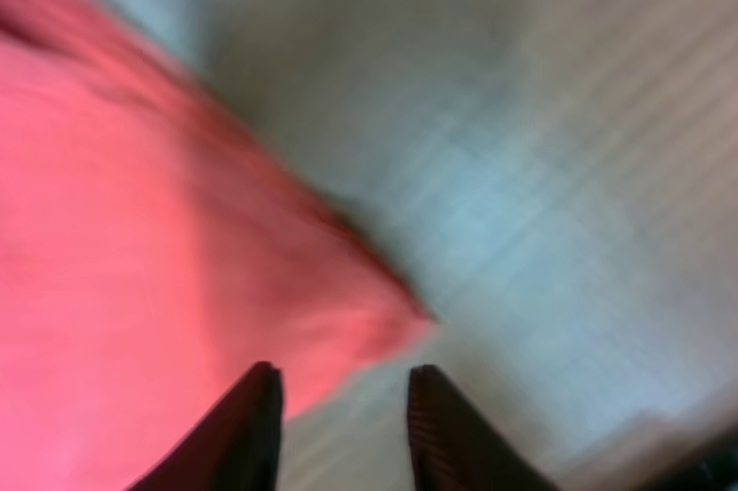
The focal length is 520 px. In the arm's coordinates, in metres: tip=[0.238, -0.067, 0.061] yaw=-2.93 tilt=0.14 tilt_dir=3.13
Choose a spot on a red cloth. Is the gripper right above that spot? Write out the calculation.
Red cloth: at (93, 258)
Spot straight below the gripper: (312, 213)
Error right in the image ≈ -0.066 m
Error up in the image ≈ -0.012 m
Image right, in the arm's axes = (cos(yaw), sin(yaw)) = (cos(-2.93), sin(-2.93)) = (-0.978, -0.210)
Image up, in the arm's axes = (-sin(yaw), cos(yaw)) = (0.210, -0.978)
Move = error right × image right + error up × image up = -0.066 × (-0.978, -0.210) + (-0.012) × (0.210, -0.978) = (0.062, 0.026) m
Target = tip + move = (0.238, -0.067) + (0.062, 0.026) = (0.300, -0.041) m
Distance to move = √(0.062² + 0.026²) = 0.067 m
Lined up (within 0.02 m)? 0.067 ≥ 0.02, so no
